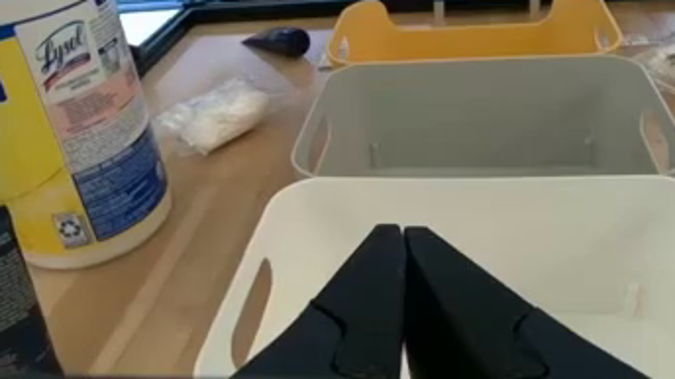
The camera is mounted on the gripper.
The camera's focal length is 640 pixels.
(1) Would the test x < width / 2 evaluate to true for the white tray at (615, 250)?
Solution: no
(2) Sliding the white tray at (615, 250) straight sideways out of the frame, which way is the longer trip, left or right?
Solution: left
